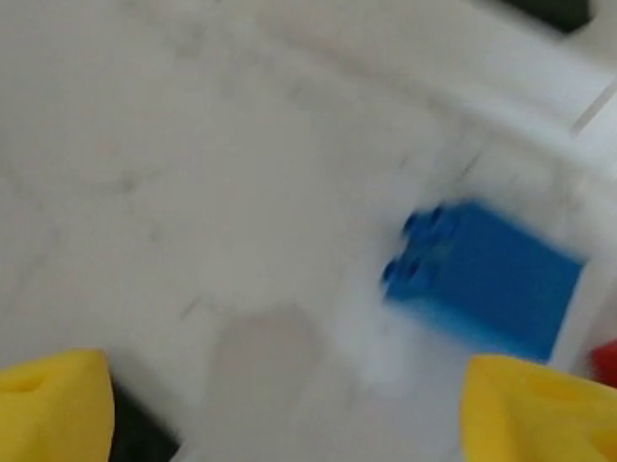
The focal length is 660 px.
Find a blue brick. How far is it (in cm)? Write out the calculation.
Pixel: (482, 279)
Edges: (403, 232), (561, 325)
Apparent size = √((561 - 403)² + (325 - 232)²) = 183 px
Real size ≈ 5.0 cm
Depth = focal length · real size / apparent size = 660 · 5.0 / 183 = 18.0 cm
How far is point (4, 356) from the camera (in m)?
0.17
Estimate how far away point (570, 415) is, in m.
0.07
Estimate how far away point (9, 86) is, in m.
0.18
